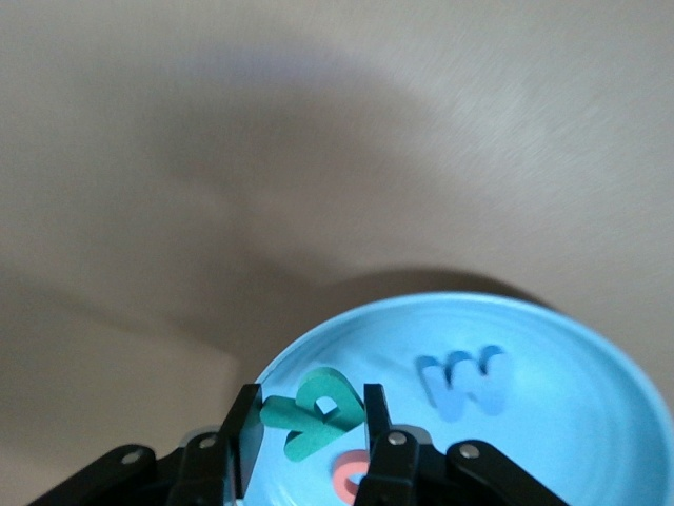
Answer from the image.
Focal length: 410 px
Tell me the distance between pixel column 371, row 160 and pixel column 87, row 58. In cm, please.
11.9cm
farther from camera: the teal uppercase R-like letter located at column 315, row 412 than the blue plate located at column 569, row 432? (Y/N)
N
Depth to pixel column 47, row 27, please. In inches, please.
6.2in
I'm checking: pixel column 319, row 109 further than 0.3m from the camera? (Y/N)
N
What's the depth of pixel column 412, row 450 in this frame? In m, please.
0.110m
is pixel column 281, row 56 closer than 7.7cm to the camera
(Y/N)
N
